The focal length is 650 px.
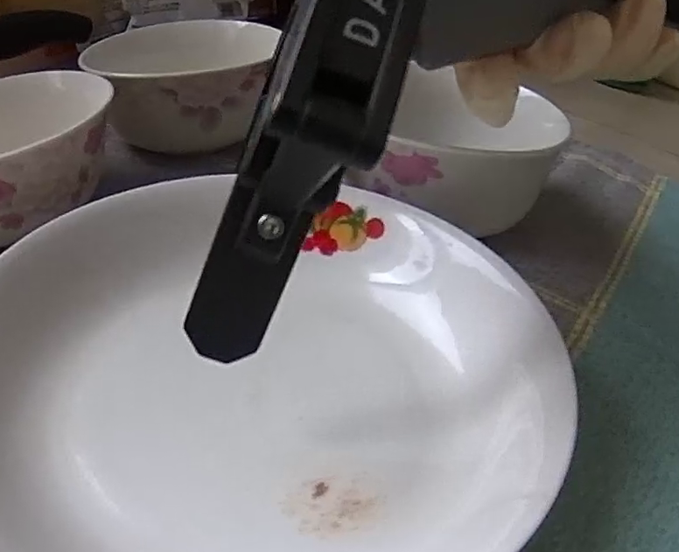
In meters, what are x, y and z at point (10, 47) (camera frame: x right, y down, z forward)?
(-0.187, -0.147, 0.342)

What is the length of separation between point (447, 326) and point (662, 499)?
3.52 inches

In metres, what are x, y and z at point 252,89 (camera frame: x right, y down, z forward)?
(-0.040, -0.093, 0.312)

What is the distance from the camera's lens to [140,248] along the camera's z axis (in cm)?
22.6

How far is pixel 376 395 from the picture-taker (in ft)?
0.635

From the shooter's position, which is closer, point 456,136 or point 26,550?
point 26,550

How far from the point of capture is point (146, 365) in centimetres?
19.7

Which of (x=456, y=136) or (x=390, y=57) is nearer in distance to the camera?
(x=390, y=57)

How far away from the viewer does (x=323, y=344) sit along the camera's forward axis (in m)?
0.211

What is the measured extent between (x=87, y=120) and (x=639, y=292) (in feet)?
0.777

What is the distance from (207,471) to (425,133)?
20.8cm

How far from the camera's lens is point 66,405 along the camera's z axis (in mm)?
179

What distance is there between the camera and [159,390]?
189 millimetres

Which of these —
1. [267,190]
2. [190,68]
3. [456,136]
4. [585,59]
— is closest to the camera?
[267,190]

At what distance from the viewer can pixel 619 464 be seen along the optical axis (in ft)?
0.612

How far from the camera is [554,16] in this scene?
18.0 cm

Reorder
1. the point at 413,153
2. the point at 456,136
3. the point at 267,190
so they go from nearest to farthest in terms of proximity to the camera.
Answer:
the point at 267,190 < the point at 413,153 < the point at 456,136

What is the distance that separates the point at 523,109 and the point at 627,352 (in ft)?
0.425

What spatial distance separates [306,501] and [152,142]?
0.219 meters

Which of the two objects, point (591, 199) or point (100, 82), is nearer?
point (100, 82)

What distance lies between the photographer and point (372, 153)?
0.107 meters

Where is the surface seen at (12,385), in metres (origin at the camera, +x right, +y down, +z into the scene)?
(-0.095, 0.030, 0.173)

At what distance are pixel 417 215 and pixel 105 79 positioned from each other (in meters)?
0.156
